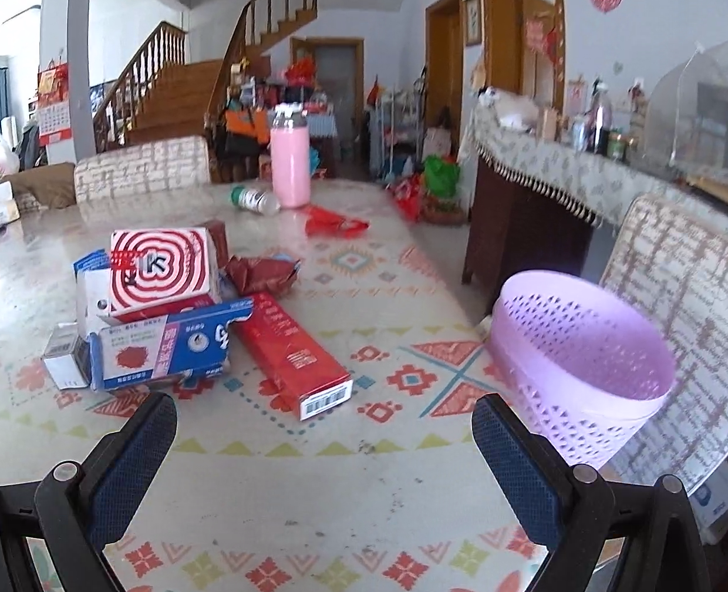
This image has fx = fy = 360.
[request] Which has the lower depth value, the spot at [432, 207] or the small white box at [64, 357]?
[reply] small white box at [64, 357]
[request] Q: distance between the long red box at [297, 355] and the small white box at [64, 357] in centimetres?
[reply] 18.7
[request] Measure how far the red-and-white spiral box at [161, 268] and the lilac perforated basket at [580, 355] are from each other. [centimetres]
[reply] 46.8
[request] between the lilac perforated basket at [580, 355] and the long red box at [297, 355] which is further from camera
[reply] lilac perforated basket
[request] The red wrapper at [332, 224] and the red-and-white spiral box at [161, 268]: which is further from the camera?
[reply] red wrapper
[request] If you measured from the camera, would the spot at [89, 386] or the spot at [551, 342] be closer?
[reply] spot at [89, 386]
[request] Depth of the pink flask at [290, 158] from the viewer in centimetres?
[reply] 57.5
